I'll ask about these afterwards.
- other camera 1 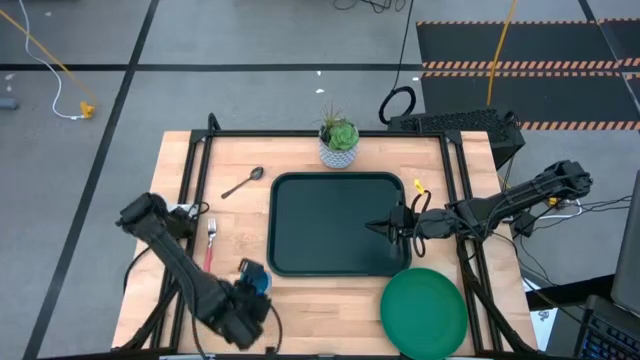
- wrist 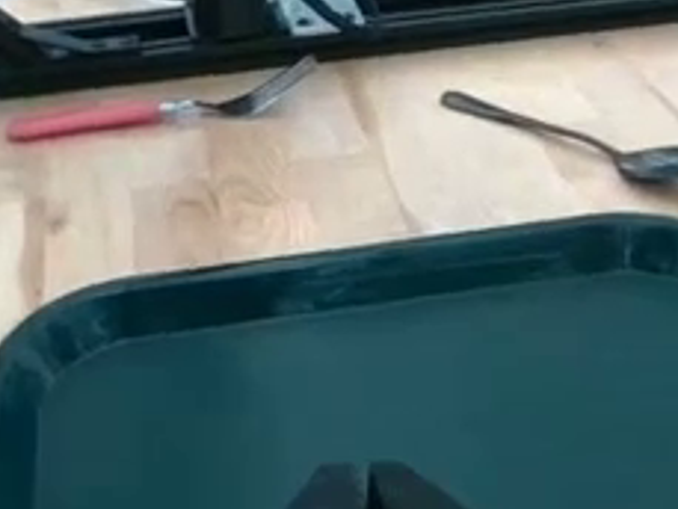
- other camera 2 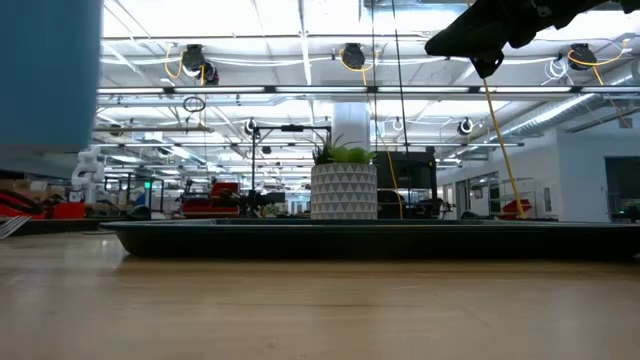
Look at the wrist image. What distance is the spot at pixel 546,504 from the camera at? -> 34.6 cm.
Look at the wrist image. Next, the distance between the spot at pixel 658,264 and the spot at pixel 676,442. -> 10.9 cm.
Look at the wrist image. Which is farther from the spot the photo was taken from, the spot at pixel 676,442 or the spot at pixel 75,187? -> The spot at pixel 75,187.
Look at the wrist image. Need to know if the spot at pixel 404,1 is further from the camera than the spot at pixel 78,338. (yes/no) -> Yes.
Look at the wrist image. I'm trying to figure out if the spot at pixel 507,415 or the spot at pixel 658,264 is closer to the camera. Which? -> The spot at pixel 507,415.
